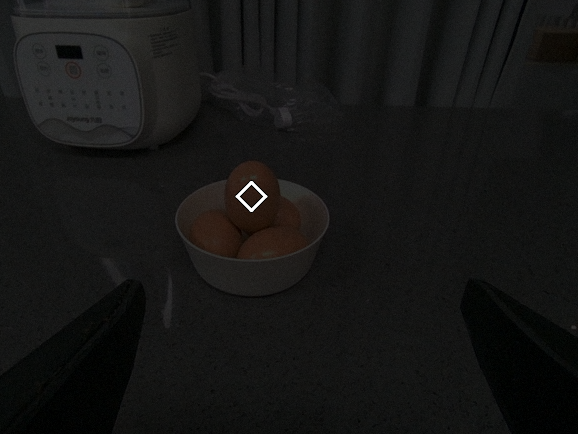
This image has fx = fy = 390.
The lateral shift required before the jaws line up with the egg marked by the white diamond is 17 millimeters to the left.
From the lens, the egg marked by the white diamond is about 287 millimeters away.
